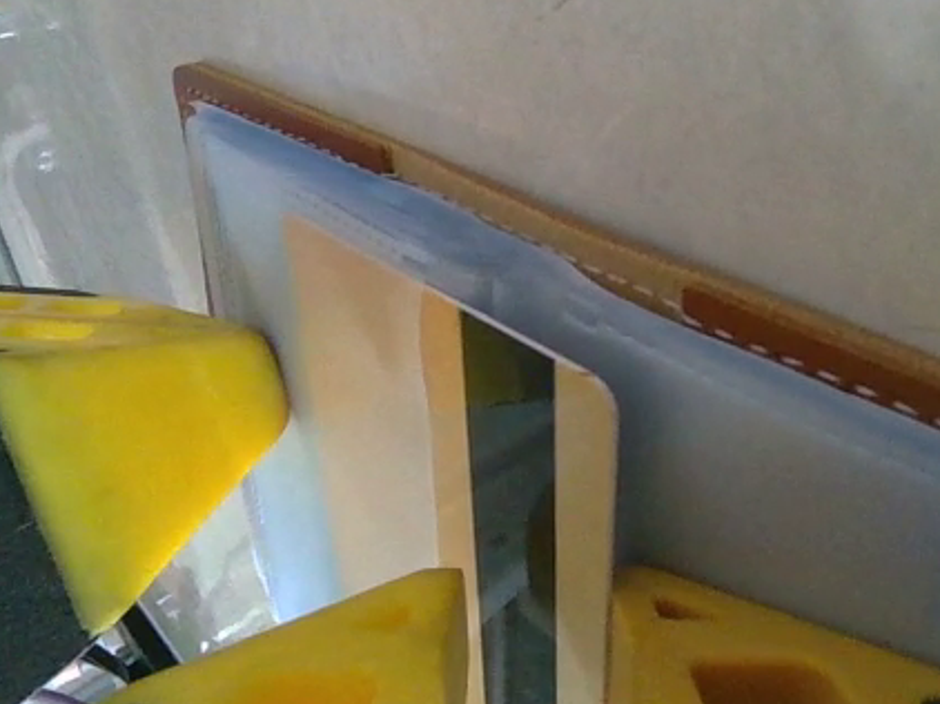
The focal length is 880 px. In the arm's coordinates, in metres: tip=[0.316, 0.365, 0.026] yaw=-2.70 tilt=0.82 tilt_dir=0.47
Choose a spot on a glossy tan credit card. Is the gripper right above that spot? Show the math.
Glossy tan credit card: pixel (361, 419)
Spot straight below the gripper: (536, 612)
Gap right in the image ≈ -0.037 m
Gap up in the image ≈ 0.004 m
Image right, in the arm's axes = (cos(yaw), sin(yaw)) = (cos(-2.70), sin(-2.70)) = (-0.904, -0.427)
Image up, in the arm's axes = (-sin(yaw), cos(yaw)) = (0.427, -0.904)
Move = gap right × image right + gap up × image up = -0.037 × (-0.904, -0.427) + 0.004 × (0.427, -0.904) = (0.035, 0.012) m
New position = tip + move = (0.316, 0.365) + (0.035, 0.012) = (0.351, 0.377) m
Distance to move = √(0.035² + 0.012²) = 0.037 m
Lined up (within 0.02 m)? 0.037 ≥ 0.02, so no
